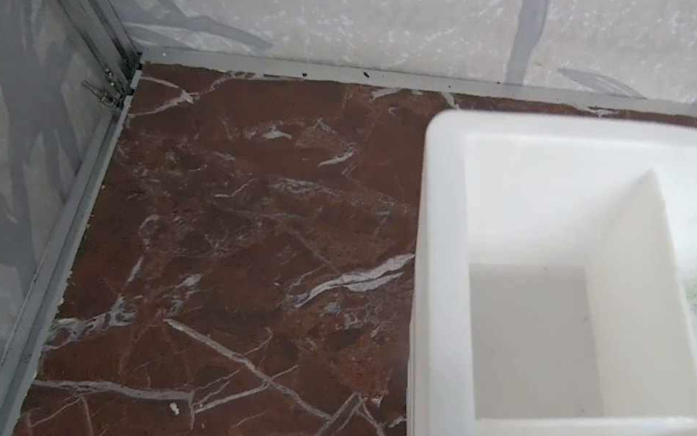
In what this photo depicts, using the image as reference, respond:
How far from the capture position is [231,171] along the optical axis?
1.485 ft

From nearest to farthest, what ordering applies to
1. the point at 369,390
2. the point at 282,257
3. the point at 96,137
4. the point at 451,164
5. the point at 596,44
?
the point at 451,164 → the point at 369,390 → the point at 282,257 → the point at 596,44 → the point at 96,137

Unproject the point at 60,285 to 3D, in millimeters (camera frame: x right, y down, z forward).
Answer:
(-207, 51, 415)

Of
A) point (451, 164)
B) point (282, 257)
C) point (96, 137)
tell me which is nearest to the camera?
point (451, 164)

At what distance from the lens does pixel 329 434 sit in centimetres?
33.7

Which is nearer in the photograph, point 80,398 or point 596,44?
point 80,398

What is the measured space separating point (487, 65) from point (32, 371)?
44.6 cm

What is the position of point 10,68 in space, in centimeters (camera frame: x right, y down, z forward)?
(-25.1, -10.3, 45.8)

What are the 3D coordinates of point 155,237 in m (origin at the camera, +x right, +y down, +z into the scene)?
(-0.145, 0.017, 0.428)

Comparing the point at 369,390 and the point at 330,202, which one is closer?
the point at 369,390

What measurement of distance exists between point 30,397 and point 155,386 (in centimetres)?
7.9

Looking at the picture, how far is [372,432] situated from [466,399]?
269mm

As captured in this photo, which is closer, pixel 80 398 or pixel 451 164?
pixel 451 164

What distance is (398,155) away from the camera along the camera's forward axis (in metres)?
0.449

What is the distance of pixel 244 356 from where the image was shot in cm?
37.2

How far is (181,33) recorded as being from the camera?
0.535 m

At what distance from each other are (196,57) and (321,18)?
0.404 feet

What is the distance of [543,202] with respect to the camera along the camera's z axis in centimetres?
14.9

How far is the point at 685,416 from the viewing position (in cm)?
11.1

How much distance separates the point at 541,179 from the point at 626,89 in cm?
42.6

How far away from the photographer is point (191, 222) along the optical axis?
0.431 meters

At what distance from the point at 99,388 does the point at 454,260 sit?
1.121ft

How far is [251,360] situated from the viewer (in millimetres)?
370
